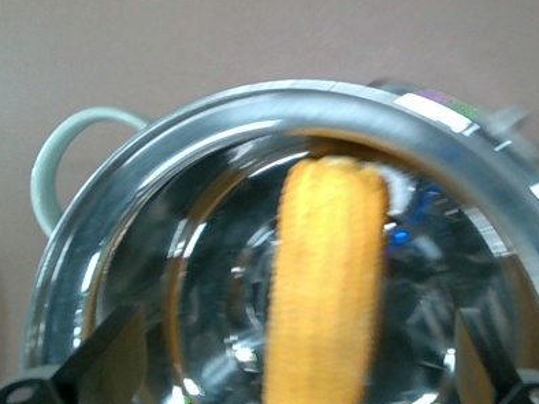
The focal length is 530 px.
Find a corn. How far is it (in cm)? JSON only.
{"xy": [329, 266], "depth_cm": 24.7}
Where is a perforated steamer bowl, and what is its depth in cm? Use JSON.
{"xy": [167, 232], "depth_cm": 25.1}
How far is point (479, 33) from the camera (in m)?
0.326
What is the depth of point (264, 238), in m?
0.280
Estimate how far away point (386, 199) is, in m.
0.261
